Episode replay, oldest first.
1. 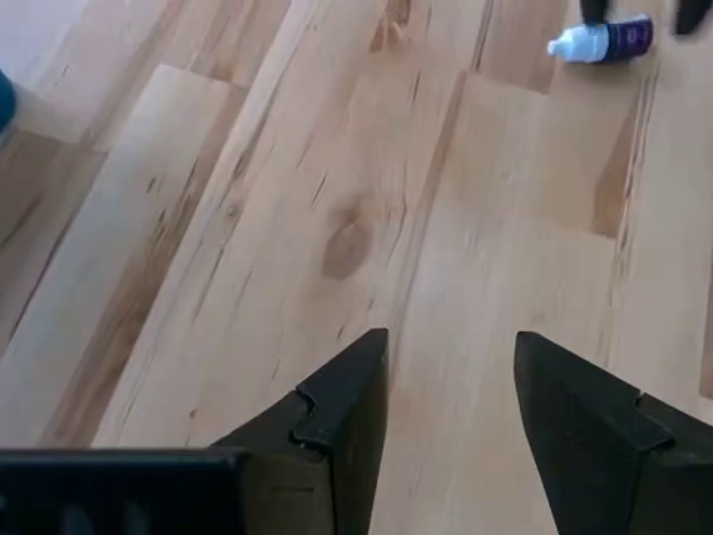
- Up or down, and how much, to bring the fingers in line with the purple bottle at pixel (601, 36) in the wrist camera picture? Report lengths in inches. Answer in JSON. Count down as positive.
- {"down_in": -3.2}
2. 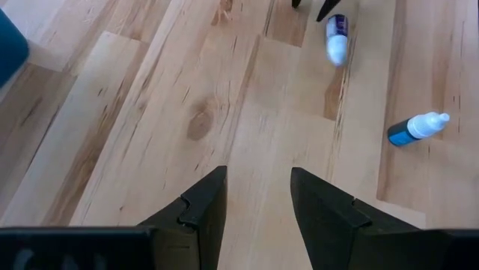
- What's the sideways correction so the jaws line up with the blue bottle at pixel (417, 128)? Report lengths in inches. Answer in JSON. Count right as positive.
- {"right_in": 4.9}
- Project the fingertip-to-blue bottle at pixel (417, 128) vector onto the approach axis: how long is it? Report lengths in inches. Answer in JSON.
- {"value_in": 3.1}
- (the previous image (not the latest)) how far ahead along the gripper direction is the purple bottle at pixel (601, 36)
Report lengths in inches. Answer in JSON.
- {"value_in": 5.8}
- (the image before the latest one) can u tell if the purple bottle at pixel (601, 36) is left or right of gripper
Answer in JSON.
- {"value": "right"}
